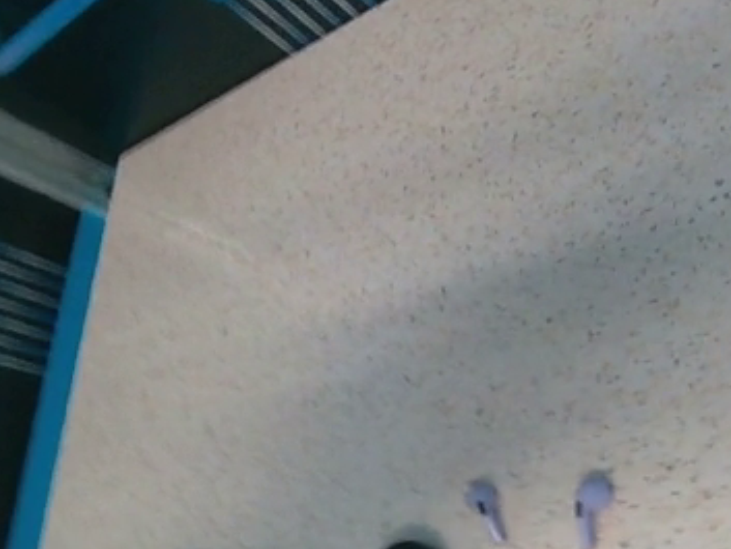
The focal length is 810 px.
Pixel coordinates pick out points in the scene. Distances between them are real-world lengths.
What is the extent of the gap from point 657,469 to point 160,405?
42.1 cm

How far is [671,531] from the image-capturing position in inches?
13.53

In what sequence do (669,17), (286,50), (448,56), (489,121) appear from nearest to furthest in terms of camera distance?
(669,17)
(489,121)
(448,56)
(286,50)

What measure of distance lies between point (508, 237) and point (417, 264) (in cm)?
6.7

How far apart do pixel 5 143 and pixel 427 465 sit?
61.0 centimetres

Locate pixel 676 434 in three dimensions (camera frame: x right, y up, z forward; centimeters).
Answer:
(14.2, -7.3, 35.9)

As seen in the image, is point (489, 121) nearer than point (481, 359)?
No

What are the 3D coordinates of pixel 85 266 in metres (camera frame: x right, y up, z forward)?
(-0.290, 0.008, 0.865)

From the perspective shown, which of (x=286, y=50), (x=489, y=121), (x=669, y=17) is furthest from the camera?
(x=286, y=50)

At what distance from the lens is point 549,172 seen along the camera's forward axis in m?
0.47

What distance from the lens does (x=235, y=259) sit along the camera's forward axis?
0.66m

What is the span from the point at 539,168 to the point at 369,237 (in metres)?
0.13

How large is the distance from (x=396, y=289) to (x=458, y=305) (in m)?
0.06

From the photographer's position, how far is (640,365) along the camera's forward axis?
1.258 ft

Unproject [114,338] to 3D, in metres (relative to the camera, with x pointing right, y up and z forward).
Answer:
(-0.225, -0.059, 0.745)

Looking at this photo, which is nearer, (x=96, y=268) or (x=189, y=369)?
(x=189, y=369)

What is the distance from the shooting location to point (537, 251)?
1.488 ft

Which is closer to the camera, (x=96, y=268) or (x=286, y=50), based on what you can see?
(x=286, y=50)

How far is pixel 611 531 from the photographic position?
14.26 inches

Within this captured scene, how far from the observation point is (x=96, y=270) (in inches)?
32.13

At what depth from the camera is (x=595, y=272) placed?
1.381 ft

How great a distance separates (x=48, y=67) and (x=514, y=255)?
0.51 meters

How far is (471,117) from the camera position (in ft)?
1.74
